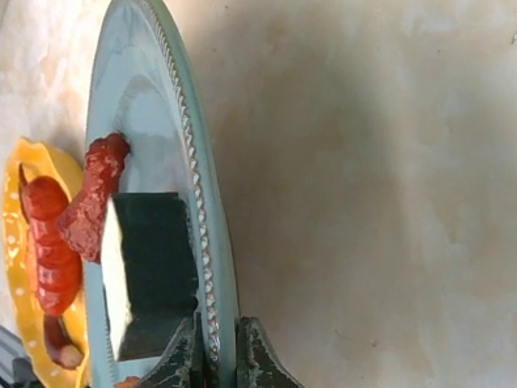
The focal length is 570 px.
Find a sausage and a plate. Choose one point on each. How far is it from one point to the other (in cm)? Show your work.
Sausage: pixel (45, 201), depth ≈ 37.3 cm
Plate: pixel (45, 161), depth ≈ 39.3 cm
Offset in the image plane ≈ 3.0 cm
Depth offset = 39.3 − 37.3 = 2.0 cm
Straight-line distance = √(offset in the image plane² + depth offset²) = √(3.0² + 2.0²) = 3.6 cm
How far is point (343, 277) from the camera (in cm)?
20.7
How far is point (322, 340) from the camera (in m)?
0.220
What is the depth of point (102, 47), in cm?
21.8
